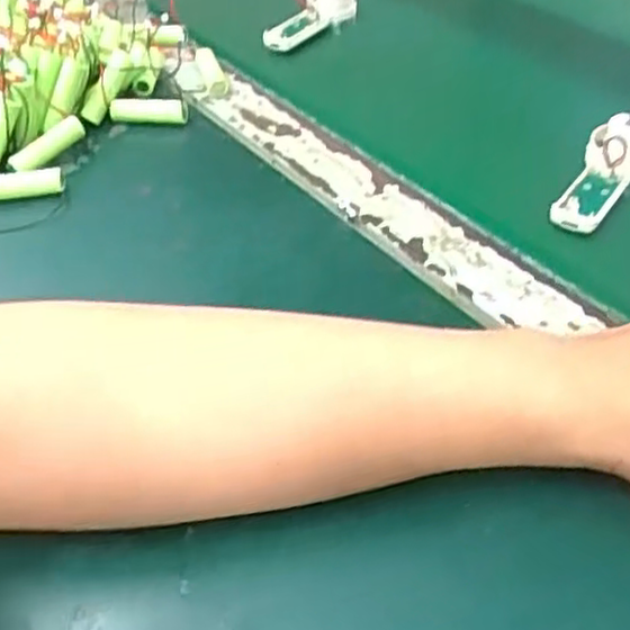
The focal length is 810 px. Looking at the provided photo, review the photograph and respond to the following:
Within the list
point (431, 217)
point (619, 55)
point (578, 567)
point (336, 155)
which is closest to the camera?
point (578, 567)

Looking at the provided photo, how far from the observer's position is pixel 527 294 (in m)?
0.393

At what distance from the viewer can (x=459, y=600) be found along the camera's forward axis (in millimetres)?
277

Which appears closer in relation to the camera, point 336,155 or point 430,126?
point 336,155

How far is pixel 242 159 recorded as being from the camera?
49.3 cm

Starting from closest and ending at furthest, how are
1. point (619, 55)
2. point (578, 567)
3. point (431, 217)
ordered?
point (578, 567) < point (431, 217) < point (619, 55)

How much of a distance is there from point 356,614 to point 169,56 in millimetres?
453

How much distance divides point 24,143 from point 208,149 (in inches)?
4.41

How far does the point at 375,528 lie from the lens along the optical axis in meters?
0.298

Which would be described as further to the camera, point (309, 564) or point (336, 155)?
point (336, 155)

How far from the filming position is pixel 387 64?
28.53 inches

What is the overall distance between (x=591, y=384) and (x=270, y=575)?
0.435 feet

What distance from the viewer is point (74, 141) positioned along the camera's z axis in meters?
0.509

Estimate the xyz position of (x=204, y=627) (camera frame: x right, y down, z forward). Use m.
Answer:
(-0.038, 0.107, 0.276)

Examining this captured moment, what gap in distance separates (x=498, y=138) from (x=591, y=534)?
610 millimetres

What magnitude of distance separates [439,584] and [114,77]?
38.9 centimetres

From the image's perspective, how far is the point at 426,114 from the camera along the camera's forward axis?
2.619ft

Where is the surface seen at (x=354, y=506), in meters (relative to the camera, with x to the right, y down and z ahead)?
(0.015, 0.072, 0.304)

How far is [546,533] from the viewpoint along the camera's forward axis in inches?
11.37

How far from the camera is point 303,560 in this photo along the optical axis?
29.1cm

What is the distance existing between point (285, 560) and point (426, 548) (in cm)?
5.1

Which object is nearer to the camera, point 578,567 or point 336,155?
point 578,567

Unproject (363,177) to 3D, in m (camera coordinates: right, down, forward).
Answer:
(0.029, -0.081, 0.477)
